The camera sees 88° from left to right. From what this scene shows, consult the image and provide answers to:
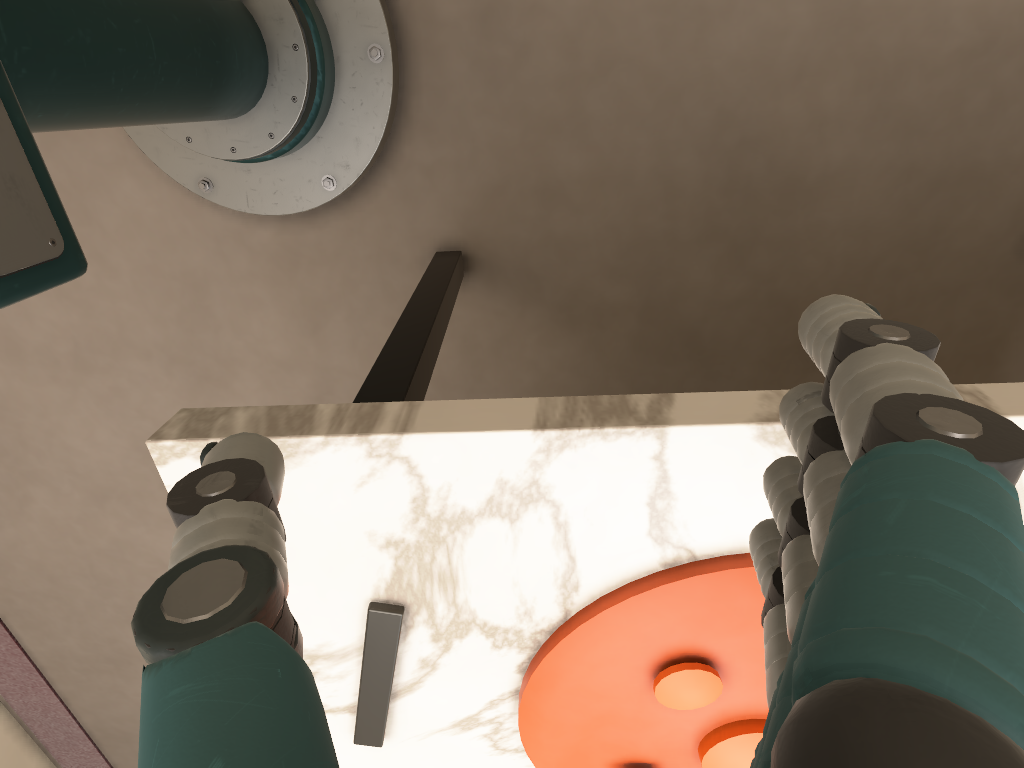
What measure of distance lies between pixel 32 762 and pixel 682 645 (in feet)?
8.43

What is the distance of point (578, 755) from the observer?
0.44 meters

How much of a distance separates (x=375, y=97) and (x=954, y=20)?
91.6cm

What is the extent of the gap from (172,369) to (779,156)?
1270mm

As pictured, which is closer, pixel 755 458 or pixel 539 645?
pixel 755 458

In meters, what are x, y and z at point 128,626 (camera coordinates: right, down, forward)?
(-1.122, 0.710, 1.538)

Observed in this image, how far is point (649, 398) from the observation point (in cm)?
33.7

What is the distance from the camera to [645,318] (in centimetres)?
106.2

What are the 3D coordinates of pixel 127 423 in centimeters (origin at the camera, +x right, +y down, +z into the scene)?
(-87.8, 9.0, 119.9)

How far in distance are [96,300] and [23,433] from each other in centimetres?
43.7

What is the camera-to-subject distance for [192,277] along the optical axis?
1.03 metres

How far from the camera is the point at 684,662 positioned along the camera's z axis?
375 mm

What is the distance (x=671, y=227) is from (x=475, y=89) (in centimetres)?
42.1

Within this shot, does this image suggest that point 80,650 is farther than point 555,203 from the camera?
Yes

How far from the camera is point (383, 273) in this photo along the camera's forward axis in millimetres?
1025

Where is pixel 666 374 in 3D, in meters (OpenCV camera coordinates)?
(0.330, -0.020, 1.121)

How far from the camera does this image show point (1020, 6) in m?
0.81

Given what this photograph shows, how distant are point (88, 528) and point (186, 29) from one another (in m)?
1.33

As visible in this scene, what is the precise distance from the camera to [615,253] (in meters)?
1.00

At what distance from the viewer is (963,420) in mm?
71

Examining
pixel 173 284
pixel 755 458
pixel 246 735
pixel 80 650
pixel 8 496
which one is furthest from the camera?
pixel 80 650

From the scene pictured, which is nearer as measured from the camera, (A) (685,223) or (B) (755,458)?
(B) (755,458)

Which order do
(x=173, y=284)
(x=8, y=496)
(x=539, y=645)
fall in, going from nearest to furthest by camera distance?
1. (x=539, y=645)
2. (x=173, y=284)
3. (x=8, y=496)
